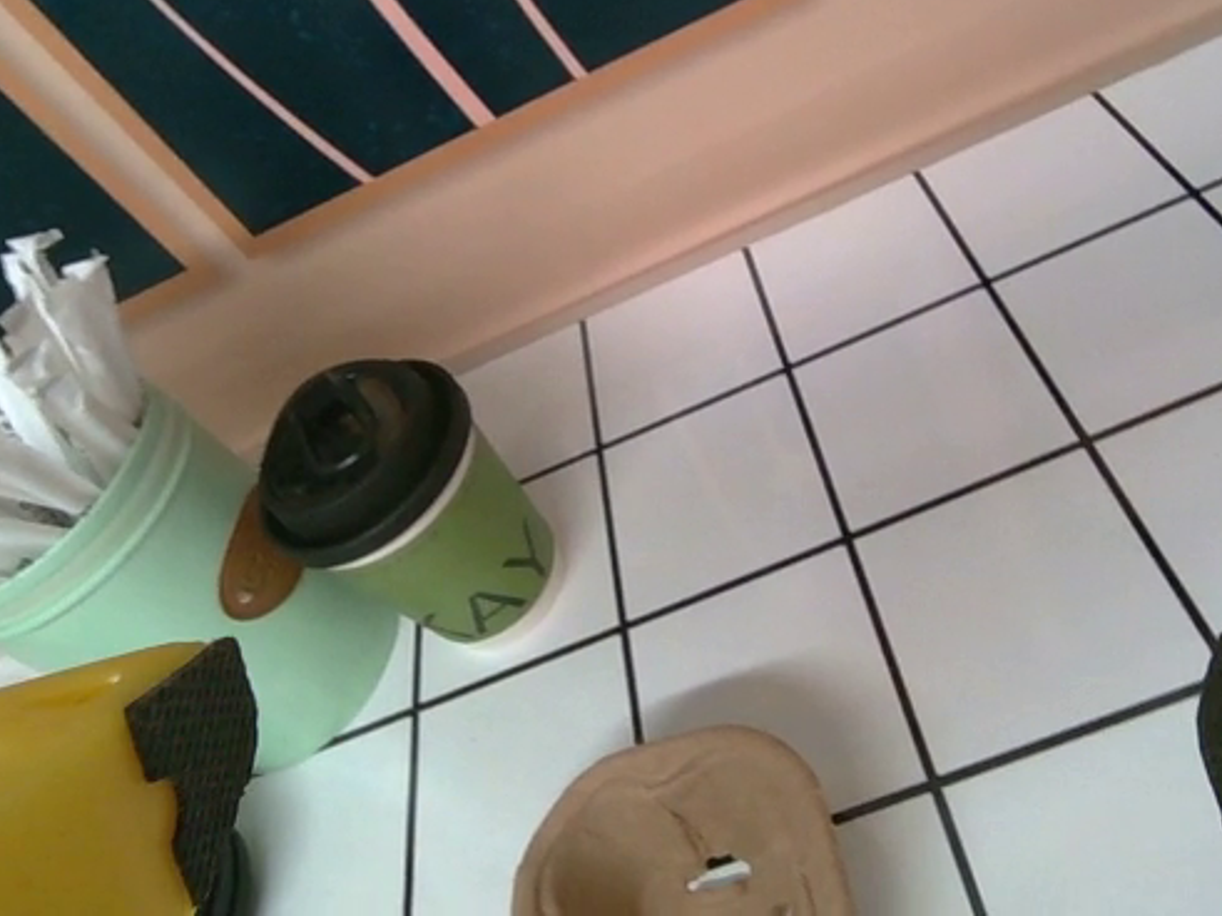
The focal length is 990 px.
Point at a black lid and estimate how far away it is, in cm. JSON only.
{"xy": [367, 441], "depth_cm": 35.5}
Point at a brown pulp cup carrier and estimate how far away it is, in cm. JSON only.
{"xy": [705, 822], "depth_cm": 31.8}
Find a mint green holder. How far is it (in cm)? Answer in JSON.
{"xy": [130, 581], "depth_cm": 34.5}
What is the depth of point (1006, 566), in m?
0.36
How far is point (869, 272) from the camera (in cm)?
48.9
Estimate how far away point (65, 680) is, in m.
0.08
